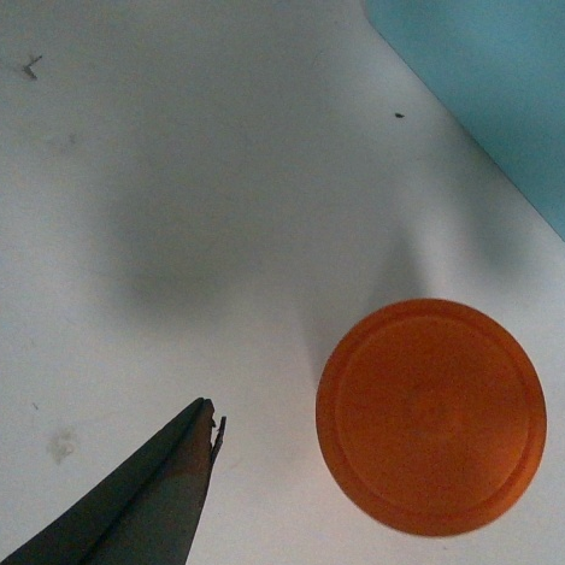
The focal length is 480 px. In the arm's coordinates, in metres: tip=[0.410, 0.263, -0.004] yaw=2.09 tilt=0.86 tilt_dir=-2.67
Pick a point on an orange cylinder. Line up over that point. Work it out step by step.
Orange cylinder: pixel (431, 417)
Going straight down, the gripper lands at: (387, 402)
Offset right in the image: about 0.007 m
Offset up in the image: about -0.004 m
Image right, in the arm's axes = (cos(yaw), sin(yaw)) = (cos(2.09), sin(2.09)) = (-0.496, 0.868)
Image up, in the arm's axes = (-sin(yaw), cos(yaw)) = (-0.868, -0.496)
Move = offset right * image right + offset up * image up = 0.007 * (-0.496, 0.868) + (-0.004) * (-0.868, -0.496) = (0.000, 0.008) m
Target = tip + move = (0.410, 0.263) + (0.000, 0.008) = (0.410, 0.271) m
Length of the move = sqrt(0.000^2 + 0.008^2) = 0.008 m
Lined up before moving (within 0.02 m)? 0.008 < 0.02, so yes
